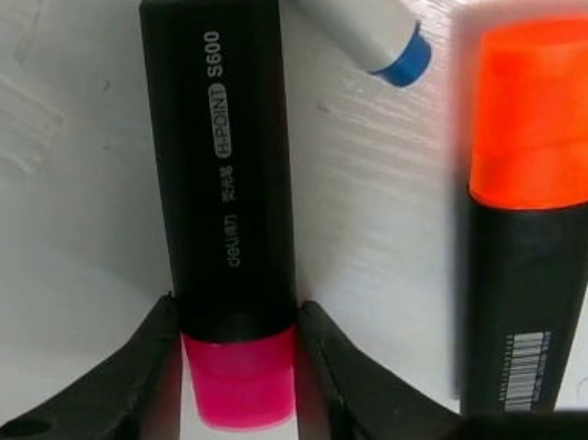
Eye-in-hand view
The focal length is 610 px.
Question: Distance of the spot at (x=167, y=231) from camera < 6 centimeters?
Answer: no

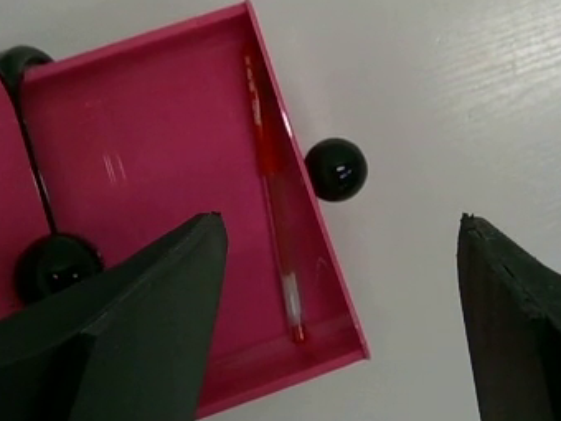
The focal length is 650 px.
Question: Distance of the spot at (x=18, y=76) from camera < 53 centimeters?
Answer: yes

